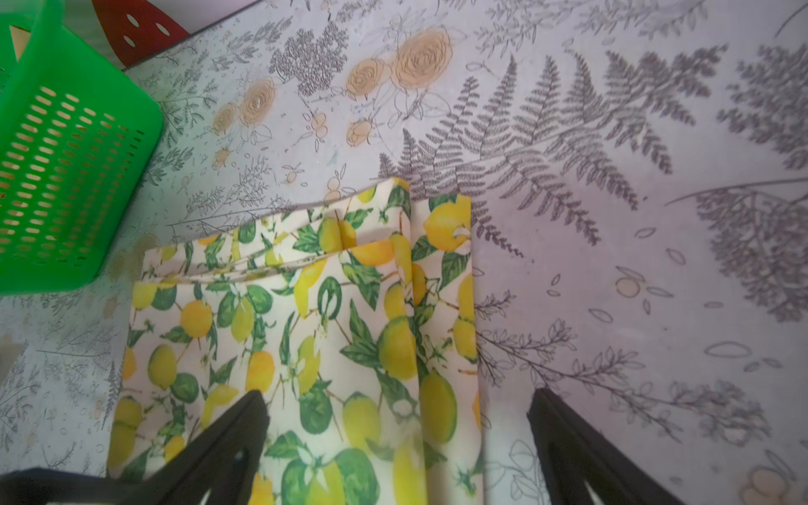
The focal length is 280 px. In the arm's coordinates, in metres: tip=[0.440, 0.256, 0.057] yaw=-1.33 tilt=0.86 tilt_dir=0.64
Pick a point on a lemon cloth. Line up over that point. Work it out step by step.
Lemon cloth: pixel (321, 311)
Where the gripper would land: (435, 392)
Gap right in the picture ≈ -0.054 m
Gap up in the picture ≈ 0.034 m
Picture right, in the arm's axes = (cos(yaw), sin(yaw)) = (cos(-1.33), sin(-1.33)) = (0.238, -0.971)
Picture up, in the arm's axes = (-sin(yaw), cos(yaw)) = (0.971, 0.238)
Move = gap right × picture right + gap up × picture up = -0.054 × (0.238, -0.971) + 0.034 × (0.971, 0.238) = (0.020, 0.061) m
New position = tip + move = (0.440, 0.256) + (0.020, 0.061) = (0.460, 0.317) m
Distance to move = √(0.020² + 0.061²) = 0.064 m
Lined up to begin with (within 0.02 m)? 0.064 ≥ 0.02, so no
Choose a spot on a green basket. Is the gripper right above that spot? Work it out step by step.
Green basket: pixel (82, 123)
Where the gripper would land: (435, 392)
Gap right in the picture ≈ -0.280 m
Gap up in the picture ≈ 0.181 m
Picture right, in the arm's axes = (cos(yaw), sin(yaw)) = (cos(-1.33), sin(-1.33)) = (0.238, -0.971)
Picture up, in the arm's axes = (-sin(yaw), cos(yaw)) = (0.971, 0.238)
Move = gap right × picture right + gap up × picture up = -0.280 × (0.238, -0.971) + 0.181 × (0.971, 0.238) = (0.109, 0.315) m
New position = tip + move = (0.440, 0.256) + (0.109, 0.315) = (0.549, 0.571) m
Distance to move = √(0.109² + 0.315²) = 0.333 m
Lined up (within 0.02 m)? 0.333 ≥ 0.02, so no
